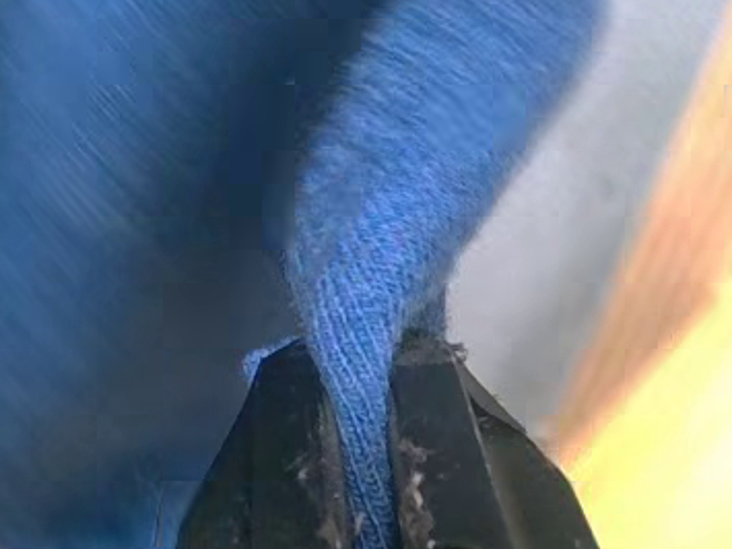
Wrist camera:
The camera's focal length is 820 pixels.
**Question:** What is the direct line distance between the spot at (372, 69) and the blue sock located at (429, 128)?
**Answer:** Approx. 0.3 inches.

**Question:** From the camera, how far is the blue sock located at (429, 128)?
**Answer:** Approx. 3.1 inches.

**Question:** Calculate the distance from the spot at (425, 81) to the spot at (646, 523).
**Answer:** Approx. 9.5 inches.

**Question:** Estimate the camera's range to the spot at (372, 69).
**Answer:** Approx. 3.1 inches.

